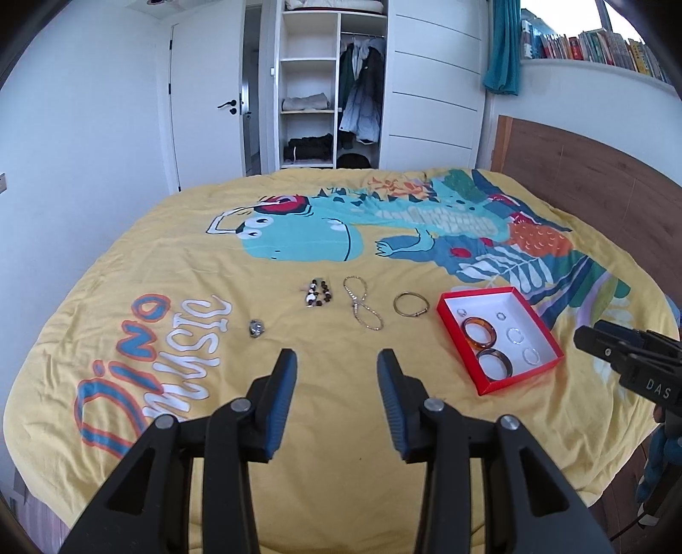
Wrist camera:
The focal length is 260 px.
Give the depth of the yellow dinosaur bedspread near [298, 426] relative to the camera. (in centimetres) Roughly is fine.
30 cm.
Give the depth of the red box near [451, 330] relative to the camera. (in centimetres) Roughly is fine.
43 cm.
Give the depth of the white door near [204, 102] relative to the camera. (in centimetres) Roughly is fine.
144 cm.
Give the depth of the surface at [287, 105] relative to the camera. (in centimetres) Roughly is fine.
139 cm.
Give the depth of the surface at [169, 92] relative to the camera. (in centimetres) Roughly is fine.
142 cm.
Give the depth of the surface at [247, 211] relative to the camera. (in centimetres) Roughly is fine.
85 cm.
